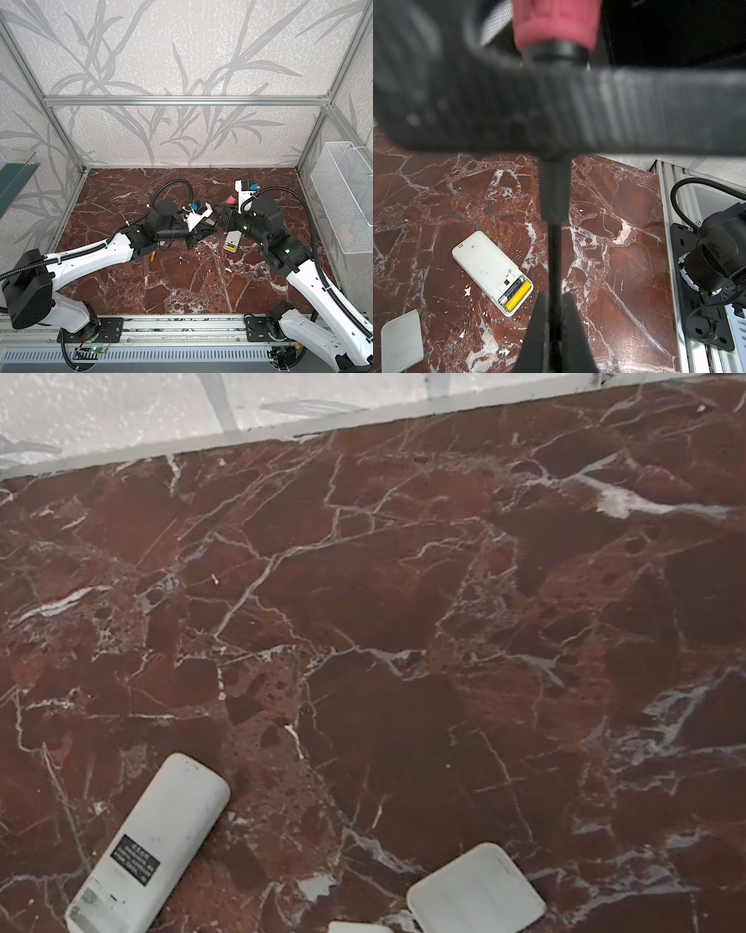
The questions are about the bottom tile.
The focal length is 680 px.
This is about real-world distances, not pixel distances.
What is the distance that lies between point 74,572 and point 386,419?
32.0 cm

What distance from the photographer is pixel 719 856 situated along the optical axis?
0.39 metres

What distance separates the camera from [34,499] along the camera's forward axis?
73.3 centimetres

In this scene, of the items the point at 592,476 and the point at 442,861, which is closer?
the point at 442,861

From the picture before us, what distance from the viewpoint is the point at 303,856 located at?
16.99 inches

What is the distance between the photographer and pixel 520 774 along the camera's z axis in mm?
431

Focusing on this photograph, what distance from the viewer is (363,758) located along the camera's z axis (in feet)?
1.50

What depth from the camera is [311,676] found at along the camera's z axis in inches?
19.64

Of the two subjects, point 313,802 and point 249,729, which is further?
point 249,729

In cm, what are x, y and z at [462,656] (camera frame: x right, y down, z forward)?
(4.8, 0.1, 47.8)

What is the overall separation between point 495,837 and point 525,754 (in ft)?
0.16

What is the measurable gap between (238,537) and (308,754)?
0.695 feet

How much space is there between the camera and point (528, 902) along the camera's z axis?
39.1 centimetres

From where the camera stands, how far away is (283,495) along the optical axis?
0.61 m

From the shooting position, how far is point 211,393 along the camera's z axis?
675 mm

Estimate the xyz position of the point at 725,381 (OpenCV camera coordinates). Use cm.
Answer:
(20.8, -16.5, 54.1)

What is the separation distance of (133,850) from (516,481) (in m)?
0.36

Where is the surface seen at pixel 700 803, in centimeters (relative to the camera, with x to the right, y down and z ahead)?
(14.1, 6.5, 40.6)

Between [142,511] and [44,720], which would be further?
[142,511]

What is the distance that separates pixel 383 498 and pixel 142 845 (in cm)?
30.8

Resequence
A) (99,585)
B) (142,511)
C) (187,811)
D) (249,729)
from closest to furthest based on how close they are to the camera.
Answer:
(187,811), (249,729), (99,585), (142,511)

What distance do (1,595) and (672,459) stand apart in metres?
0.58

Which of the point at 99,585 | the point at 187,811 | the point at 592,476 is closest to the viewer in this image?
the point at 187,811
